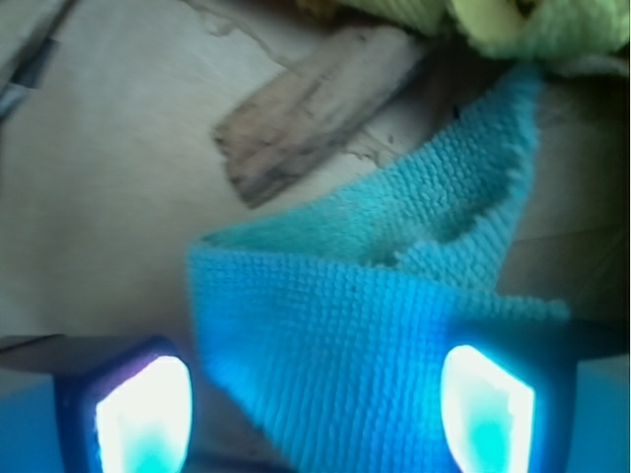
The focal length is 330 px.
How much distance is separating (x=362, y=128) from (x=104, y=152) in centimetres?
6.7

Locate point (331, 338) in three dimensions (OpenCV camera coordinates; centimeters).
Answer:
(0.8, 2.4, 8.1)

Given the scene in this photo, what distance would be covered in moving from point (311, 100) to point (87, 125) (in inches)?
2.30

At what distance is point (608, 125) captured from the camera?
7.9 centimetres

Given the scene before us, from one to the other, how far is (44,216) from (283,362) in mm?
75

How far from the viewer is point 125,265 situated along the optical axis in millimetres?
86

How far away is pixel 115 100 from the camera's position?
8.0 centimetres

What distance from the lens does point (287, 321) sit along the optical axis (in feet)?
0.271

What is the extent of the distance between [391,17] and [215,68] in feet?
0.144

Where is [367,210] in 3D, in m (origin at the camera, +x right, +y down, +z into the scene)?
(0.017, -0.008, 0.083)

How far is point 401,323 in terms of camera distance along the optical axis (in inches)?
3.05

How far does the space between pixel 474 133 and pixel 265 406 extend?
0.295ft

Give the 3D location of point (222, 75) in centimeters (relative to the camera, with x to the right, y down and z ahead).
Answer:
(-2.0, -4.2, 8.1)

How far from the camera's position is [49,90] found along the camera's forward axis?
7.8 centimetres

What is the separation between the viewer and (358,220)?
0.273 feet

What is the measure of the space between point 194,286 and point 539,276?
0.094m

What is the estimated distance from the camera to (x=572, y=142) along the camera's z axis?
3.21 inches

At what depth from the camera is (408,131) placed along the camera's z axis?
3.32 inches
